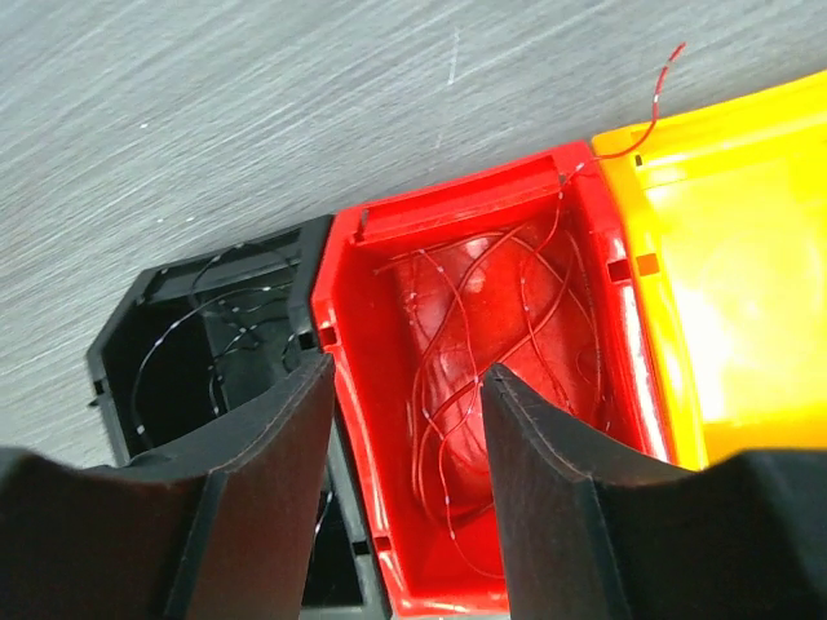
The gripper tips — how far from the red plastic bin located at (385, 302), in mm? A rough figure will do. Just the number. 106
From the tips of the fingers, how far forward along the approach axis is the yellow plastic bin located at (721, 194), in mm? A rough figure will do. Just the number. 107
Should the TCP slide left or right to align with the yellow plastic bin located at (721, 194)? right
